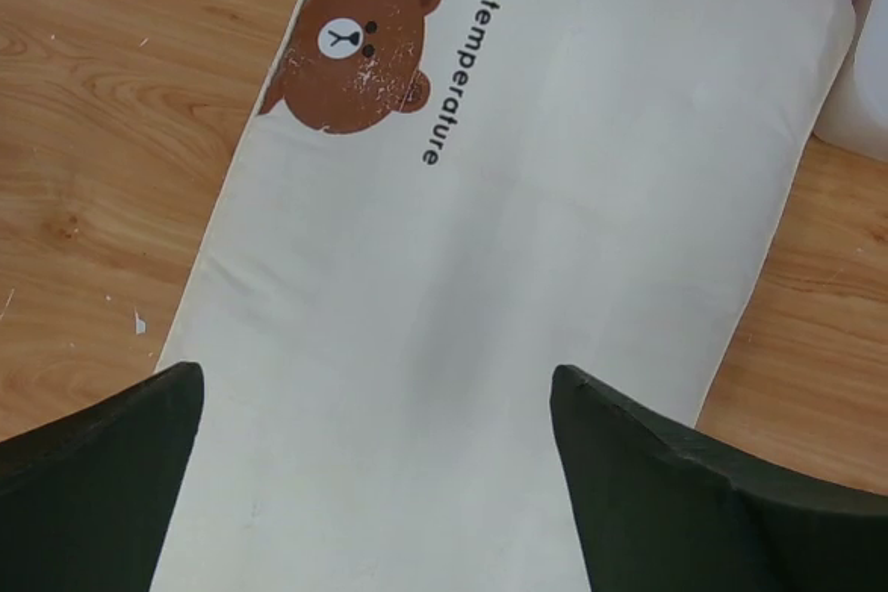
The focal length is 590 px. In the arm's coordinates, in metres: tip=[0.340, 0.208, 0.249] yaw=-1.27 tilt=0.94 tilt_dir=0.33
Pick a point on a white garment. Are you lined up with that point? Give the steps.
White garment: at (381, 311)
Going straight down, the gripper lands at: (400, 364)
Error right in the picture ≈ -0.009 m
Error up in the picture ≈ 0.027 m
Picture right, in the arm's axes = (cos(yaw), sin(yaw)) = (cos(-1.27), sin(-1.27)) = (0.296, -0.955)
Picture up, in the arm's axes = (-sin(yaw), cos(yaw)) = (0.955, 0.296)
Move = error right × picture right + error up × picture up = -0.009 × (0.296, -0.955) + 0.027 × (0.955, 0.296) = (0.023, 0.017) m
Target = tip + move = (0.340, 0.208) + (0.023, 0.017) = (0.363, 0.225) m
Distance to move = √(0.023² + 0.017²) = 0.029 m
Lined up (within 0.02 m)? 0.029 ≥ 0.02, so no
